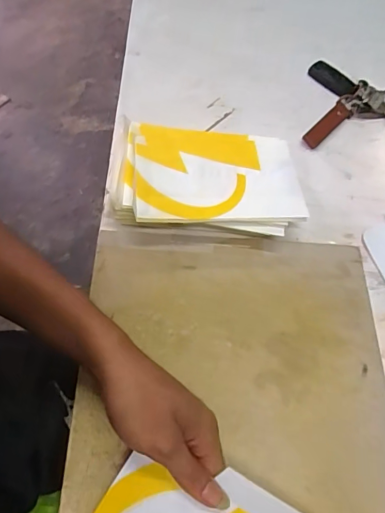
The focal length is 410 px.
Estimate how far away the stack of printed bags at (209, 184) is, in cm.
45.2
